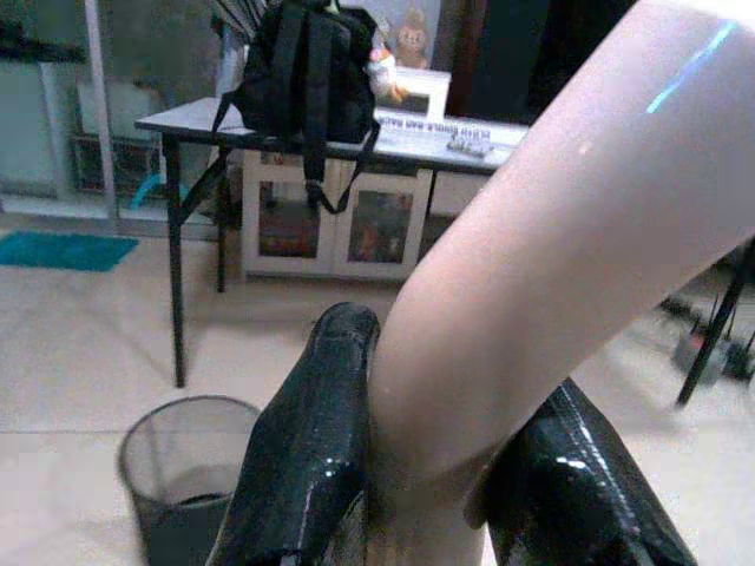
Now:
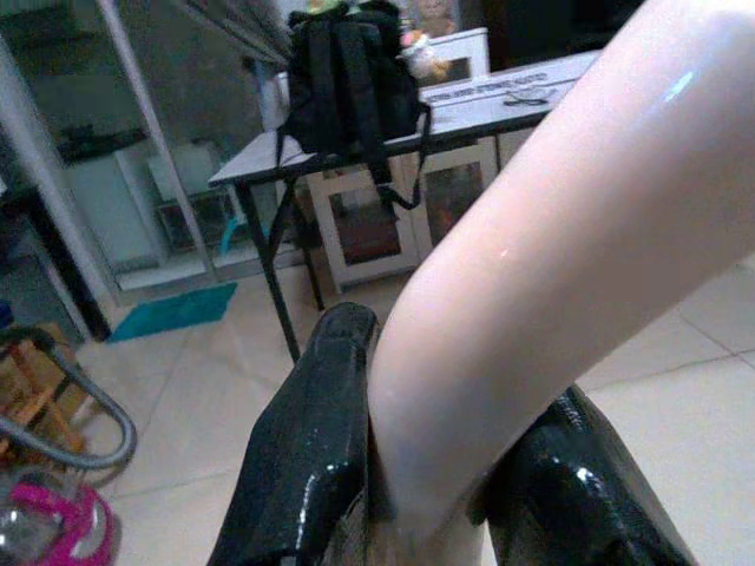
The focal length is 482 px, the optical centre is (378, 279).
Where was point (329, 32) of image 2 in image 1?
[303, 19]
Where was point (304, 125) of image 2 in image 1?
[253, 100]
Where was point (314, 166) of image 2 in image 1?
[251, 143]
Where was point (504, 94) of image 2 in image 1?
[449, 138]
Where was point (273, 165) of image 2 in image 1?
[209, 128]
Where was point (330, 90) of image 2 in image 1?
[288, 75]
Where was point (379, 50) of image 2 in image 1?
[345, 53]
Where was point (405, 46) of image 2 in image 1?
[371, 60]
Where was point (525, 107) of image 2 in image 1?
[465, 156]
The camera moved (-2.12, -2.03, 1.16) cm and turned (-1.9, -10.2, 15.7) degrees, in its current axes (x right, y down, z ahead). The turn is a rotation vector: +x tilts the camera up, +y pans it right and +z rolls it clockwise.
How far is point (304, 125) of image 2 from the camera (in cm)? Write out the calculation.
In image 1: (253, 100)
Lens distortion: small
With the camera's turn undone = (253, 100) rotated by (1.9, 10.2, -15.7) degrees = (295, 117)
Shift in x = 295 - 304 = -9 px, too small to triangulate
Estimated depth ~ 98.6 cm
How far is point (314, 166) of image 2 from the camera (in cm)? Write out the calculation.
In image 1: (251, 143)
Lens distortion: small
With the camera's turn undone = (251, 143) rotated by (1.9, 10.2, -15.7) degrees = (305, 158)
Shift in x = 305 - 314 = -9 px, too small to triangulate
Estimated depth ~ 100.1 cm
